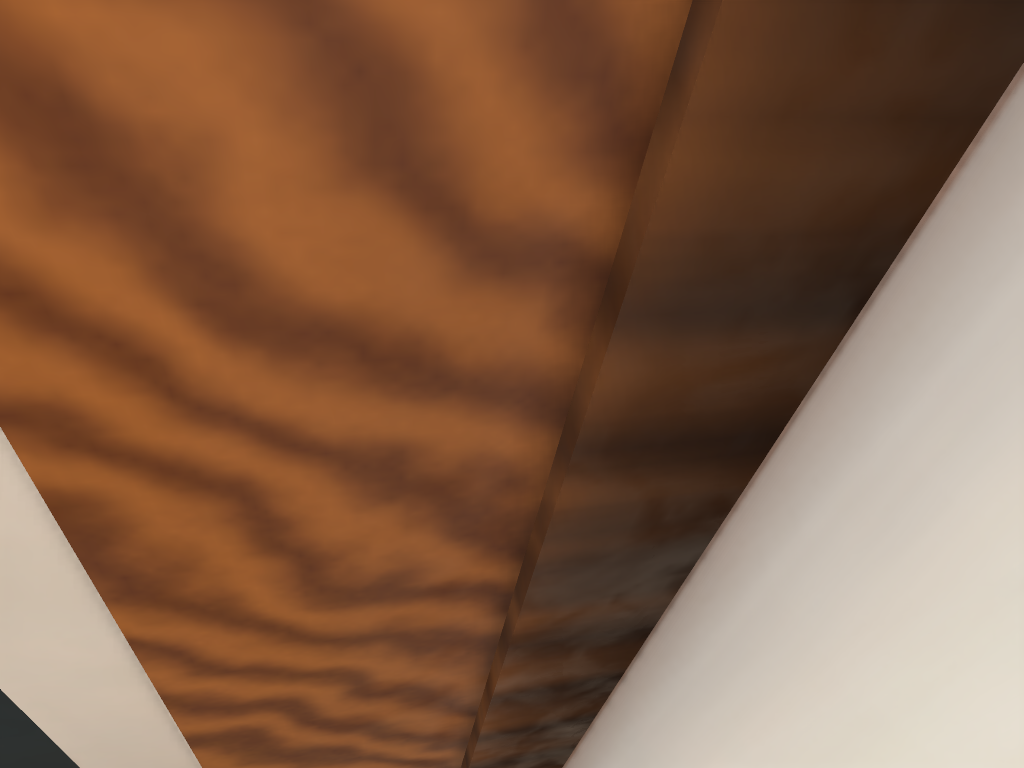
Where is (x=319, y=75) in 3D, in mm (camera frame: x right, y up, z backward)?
(-28, 45, -112)

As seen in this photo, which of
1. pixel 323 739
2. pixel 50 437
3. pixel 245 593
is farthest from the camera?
pixel 323 739

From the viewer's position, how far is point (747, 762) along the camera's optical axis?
0.407 feet

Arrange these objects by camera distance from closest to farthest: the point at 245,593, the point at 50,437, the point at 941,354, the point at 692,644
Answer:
the point at 941,354, the point at 692,644, the point at 50,437, the point at 245,593

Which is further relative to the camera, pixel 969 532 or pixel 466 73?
pixel 466 73

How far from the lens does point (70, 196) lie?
11.8 centimetres

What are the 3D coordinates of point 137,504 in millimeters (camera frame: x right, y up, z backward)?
(-88, -28, -180)

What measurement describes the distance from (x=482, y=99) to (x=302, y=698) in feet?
0.826

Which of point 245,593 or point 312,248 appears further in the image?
point 245,593

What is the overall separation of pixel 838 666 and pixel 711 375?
0.086 m

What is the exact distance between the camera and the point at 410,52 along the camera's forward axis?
0.368ft

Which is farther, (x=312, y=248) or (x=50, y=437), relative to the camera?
(x=50, y=437)

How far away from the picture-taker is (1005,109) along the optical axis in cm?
7.2

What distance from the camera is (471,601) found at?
0.856 feet

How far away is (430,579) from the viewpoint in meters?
0.242

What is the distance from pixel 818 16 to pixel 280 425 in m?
0.128

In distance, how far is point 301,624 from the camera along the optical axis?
24.7 centimetres

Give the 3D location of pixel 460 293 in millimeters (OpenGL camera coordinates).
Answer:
(-10, 18, -151)

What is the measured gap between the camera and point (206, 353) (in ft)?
0.488

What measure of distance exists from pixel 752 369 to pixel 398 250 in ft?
0.286

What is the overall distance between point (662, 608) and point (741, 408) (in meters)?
0.119

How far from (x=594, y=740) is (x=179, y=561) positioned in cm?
11.8

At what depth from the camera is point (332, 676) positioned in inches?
11.21
